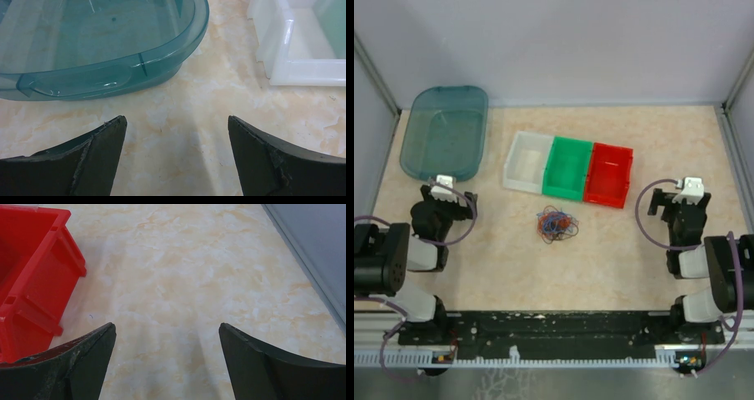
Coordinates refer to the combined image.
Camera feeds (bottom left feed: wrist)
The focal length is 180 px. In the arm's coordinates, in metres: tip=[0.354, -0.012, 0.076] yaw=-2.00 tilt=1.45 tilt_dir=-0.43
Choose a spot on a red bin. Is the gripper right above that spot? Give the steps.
Red bin: pixel (44, 277)
Going straight down, the gripper lands at: (168, 351)
Offset right in the picture ≈ -0.127 m
Offset up in the picture ≈ 0.055 m
Picture right, in the arm's axes = (cos(yaw), sin(yaw)) = (cos(-2.00), sin(-2.00)) = (-0.416, -0.909)
Picture up, in the arm's axes = (-sin(yaw), cos(yaw)) = (0.909, -0.416)
Move = offset right × picture right + offset up × picture up = -0.127 × (-0.416, -0.909) + 0.055 × (0.909, -0.416) = (0.103, 0.093) m
New position = tip + move = (0.354, -0.012) + (0.103, 0.093) = (0.457, 0.081) m
Distance to move = √(0.103² + 0.093²) = 0.139 m
Lined up (within 0.02 m)? 0.139 ≥ 0.02, so no
